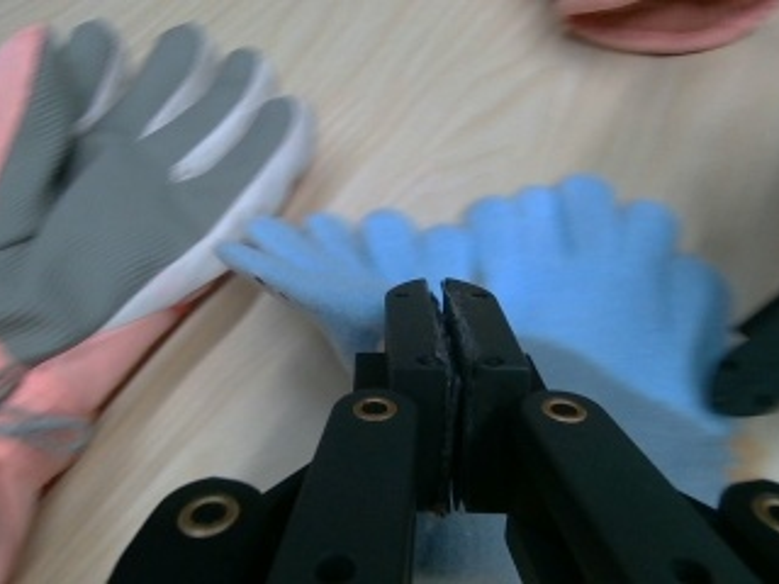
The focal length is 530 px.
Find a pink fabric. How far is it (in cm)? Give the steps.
Pixel: (660, 27)
Edge pixels: (568, 26), (758, 26)
Span in the image = 758 − 568 = 190 px
Physical span ≈ 8.3 cm
Distance = focal length × physical span / span in the image = 530 × 8.3 / 190 = 23.2 cm
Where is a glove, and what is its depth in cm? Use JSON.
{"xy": [57, 208], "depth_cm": 15.7}
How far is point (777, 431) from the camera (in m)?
0.150
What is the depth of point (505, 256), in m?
0.175
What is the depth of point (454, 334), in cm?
9.7
